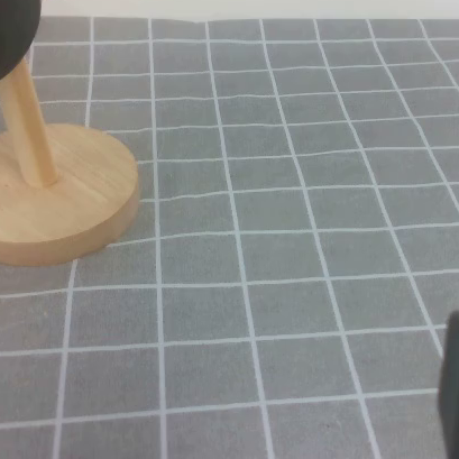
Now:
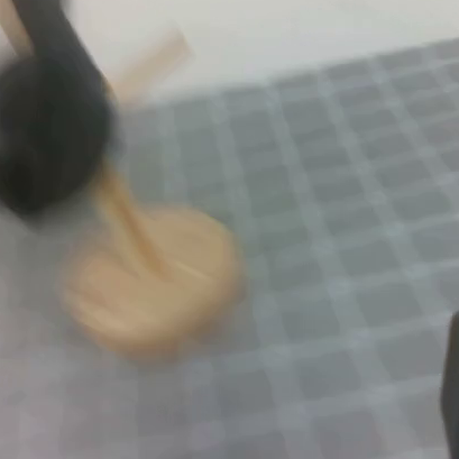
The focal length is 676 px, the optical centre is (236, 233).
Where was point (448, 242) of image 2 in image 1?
[355, 209]
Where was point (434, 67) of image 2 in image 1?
[371, 40]
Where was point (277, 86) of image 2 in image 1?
[212, 25]
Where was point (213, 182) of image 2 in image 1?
[128, 106]
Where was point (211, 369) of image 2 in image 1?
[92, 295]
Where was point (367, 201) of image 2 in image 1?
[284, 155]
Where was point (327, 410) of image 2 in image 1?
[207, 352]
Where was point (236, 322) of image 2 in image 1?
[127, 251]
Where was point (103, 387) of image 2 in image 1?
out of view
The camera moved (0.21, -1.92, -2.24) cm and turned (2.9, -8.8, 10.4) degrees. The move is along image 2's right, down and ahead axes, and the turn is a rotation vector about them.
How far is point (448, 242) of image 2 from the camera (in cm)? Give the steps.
In image 1: (355, 209)
Lens distortion: small
With the camera's turn undone = (355, 209) rotated by (-2.9, 8.8, -10.4) degrees = (462, 211)
Parallax in y = 211 - 242 = -31 px
Pixels from centre = 211 - 233 = -22 px
Depth = (focal length * move down - pixels from centre * move ahead) / parallax = (676 * (-1.92) - (-22) * (-2.24)) / (-31) = (-1297.92 - 49.28) / (-31) = -1347.2 / (-31) = 43.5 cm
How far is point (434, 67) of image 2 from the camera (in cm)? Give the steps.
In image 1: (371, 40)
Lens distortion: small
With the camera's turn undone = (371, 40) rotated by (-2.9, 8.8, -10.4) degrees = (444, 38)
Parallax in y = 38 - 67 = -29 px
Pixels from centre = 38 - 233 = -195 px
Depth = (focal length * move down - pixels from centre * move ahead) / parallax = (676 * (-1.92) - (-195) * (-2.24)) / (-29) = (-1297.92 - 436.8) / (-29) = -1734.72 / (-29) = 59.8 cm
